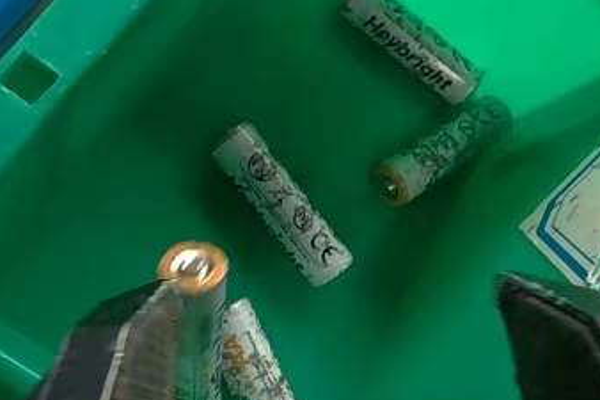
How long is the battery at pixel 318,251 please?
[A] 3.8 inches
[B] 0.9 inches
[C] 1.9 inches
C

The battery at pixel 318,251: how wide (inches)?
0.5 inches

How far is the battery at pixel 318,251 from where the picture was taken?
[A] 3.7 inches
[B] 7.5 inches
B

